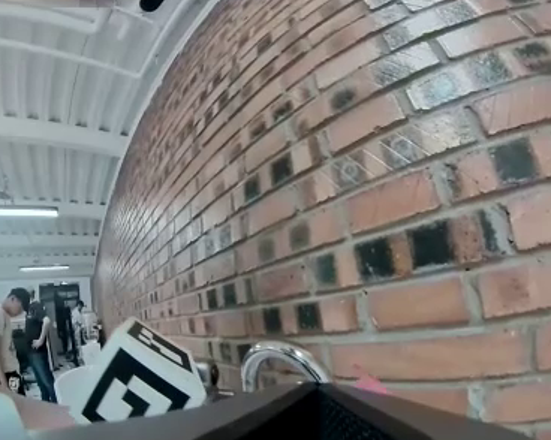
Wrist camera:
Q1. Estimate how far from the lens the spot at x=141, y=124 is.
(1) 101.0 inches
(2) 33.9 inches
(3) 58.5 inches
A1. (3) 58.5 inches

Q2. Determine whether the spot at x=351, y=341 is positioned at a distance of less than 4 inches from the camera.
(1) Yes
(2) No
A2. (2) No

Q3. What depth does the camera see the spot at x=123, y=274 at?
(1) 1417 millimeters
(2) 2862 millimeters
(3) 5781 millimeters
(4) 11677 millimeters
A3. (1) 1417 millimeters

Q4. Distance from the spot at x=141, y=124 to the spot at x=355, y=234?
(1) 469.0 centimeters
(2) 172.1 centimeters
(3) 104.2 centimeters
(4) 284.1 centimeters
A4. (2) 172.1 centimeters

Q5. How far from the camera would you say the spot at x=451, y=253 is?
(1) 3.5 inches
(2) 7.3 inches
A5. (2) 7.3 inches

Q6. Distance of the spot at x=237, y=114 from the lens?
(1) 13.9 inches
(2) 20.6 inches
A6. (2) 20.6 inches

